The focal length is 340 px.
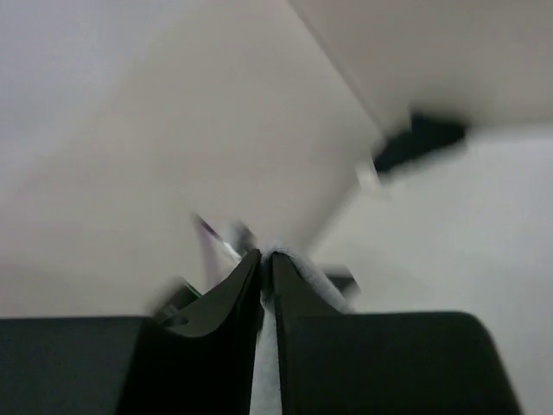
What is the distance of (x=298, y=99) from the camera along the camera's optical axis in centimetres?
83.7

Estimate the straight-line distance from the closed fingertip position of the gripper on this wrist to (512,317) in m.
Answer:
0.42

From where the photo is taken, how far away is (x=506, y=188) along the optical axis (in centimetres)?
56.1

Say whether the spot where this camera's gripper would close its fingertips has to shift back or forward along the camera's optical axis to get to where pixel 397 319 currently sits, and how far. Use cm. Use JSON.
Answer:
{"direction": "back", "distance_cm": 11.6}

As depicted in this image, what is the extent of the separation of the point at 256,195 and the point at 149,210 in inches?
9.66

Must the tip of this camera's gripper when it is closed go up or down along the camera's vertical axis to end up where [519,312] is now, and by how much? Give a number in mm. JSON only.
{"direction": "down", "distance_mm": 109}

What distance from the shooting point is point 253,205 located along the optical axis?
817 millimetres

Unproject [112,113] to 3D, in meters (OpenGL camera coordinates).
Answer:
(-0.321, 0.188, -0.656)

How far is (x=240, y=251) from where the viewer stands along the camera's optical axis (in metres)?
0.44

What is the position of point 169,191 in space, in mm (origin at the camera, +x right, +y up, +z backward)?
(-231, 41, -724)

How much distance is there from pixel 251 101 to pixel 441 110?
1.392ft

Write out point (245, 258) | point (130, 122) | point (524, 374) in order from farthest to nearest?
1. point (130, 122)
2. point (524, 374)
3. point (245, 258)

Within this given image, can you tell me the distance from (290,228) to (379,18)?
500 mm

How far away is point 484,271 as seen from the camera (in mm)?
492

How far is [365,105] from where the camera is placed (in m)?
0.91

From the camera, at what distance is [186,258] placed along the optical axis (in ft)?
2.49

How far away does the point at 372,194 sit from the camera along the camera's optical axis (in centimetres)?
81.7

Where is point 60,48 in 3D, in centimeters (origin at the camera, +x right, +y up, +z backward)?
(-39.4, 29.2, -60.7)

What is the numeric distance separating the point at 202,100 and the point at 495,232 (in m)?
0.60

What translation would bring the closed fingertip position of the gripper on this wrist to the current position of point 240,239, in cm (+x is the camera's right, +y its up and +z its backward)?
(-4.5, -2.0, -30.3)

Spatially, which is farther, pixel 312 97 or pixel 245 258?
pixel 312 97

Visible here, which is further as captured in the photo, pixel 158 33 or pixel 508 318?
pixel 158 33

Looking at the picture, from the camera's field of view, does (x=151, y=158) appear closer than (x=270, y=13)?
Yes

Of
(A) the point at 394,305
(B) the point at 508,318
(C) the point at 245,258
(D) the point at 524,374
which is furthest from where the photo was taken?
(A) the point at 394,305

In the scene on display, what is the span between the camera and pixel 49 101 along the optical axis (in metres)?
0.61

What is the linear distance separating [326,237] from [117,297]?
48.6 centimetres

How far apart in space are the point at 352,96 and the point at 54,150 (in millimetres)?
706
